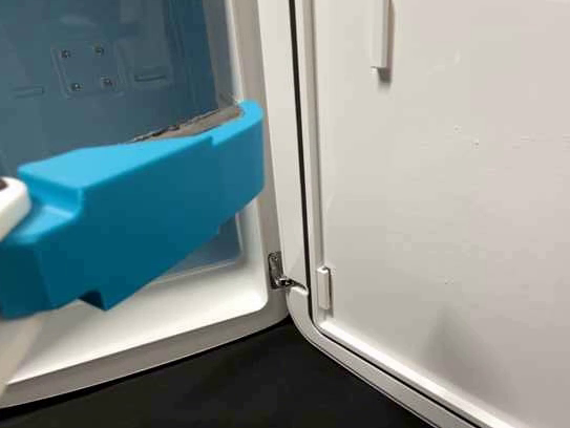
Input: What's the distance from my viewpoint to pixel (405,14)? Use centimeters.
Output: 21.5
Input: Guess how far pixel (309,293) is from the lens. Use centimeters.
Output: 34.6
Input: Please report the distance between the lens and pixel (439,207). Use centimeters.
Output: 24.2
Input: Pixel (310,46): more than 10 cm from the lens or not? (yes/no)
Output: yes
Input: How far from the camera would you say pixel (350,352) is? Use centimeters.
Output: 34.0
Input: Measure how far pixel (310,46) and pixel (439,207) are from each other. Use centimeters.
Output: 11.5
